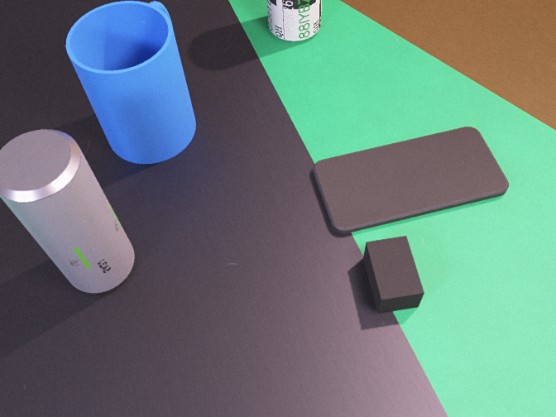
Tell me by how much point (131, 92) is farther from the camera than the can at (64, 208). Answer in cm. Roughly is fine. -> 9 cm
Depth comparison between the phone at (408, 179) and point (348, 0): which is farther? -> point (348, 0)
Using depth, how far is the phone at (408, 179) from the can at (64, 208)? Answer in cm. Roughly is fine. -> 27 cm
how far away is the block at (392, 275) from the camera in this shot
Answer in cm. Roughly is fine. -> 40 cm
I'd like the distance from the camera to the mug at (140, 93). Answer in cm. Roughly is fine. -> 43 cm
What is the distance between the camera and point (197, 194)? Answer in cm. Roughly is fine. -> 48 cm
